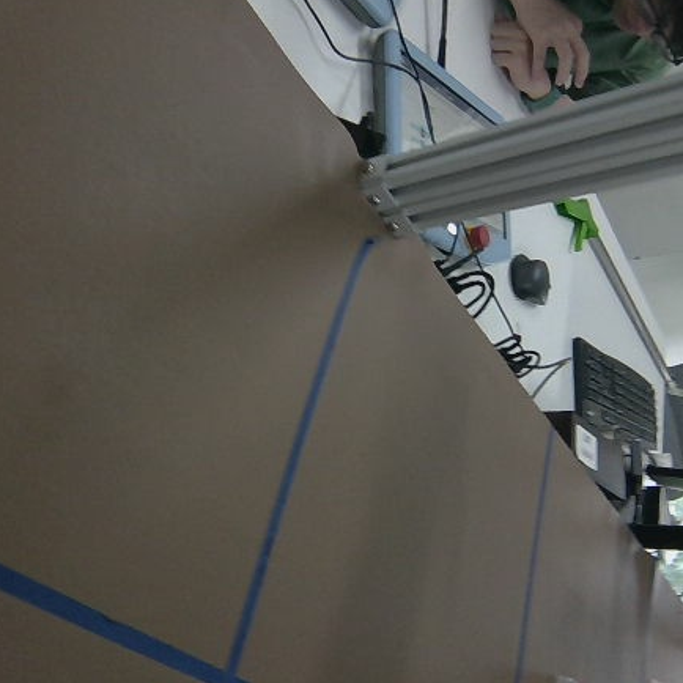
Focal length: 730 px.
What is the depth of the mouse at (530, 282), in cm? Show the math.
True span ≈ 6.4 cm
Edges: (530, 258), (530, 301)
Apparent span = 301 − 258 = 43 px
Depth = focal length × true span ÷ apparent span = 730 × 6.4 ÷ 43 = 108.7 cm
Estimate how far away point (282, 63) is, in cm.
53.9
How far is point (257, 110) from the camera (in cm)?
51.2
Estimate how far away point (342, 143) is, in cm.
58.8
